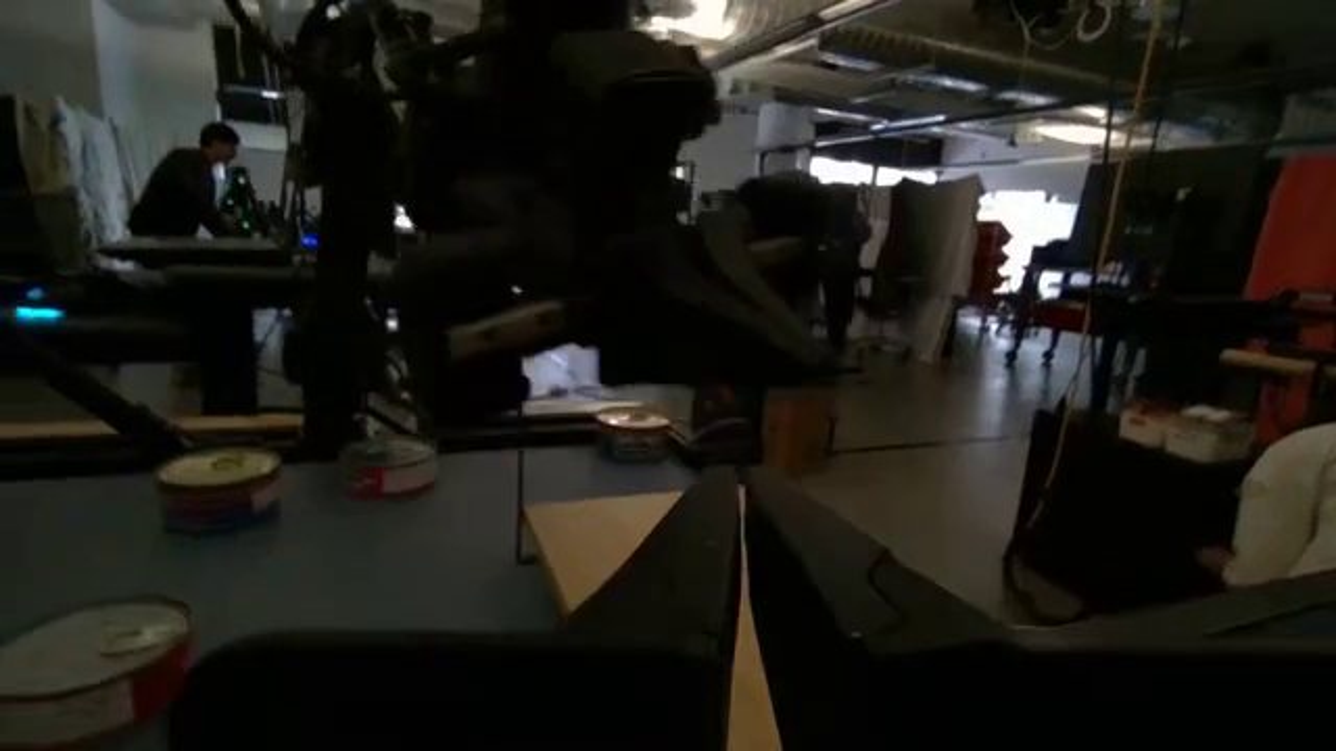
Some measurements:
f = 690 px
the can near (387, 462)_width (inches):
3.1
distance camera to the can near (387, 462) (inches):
24.5
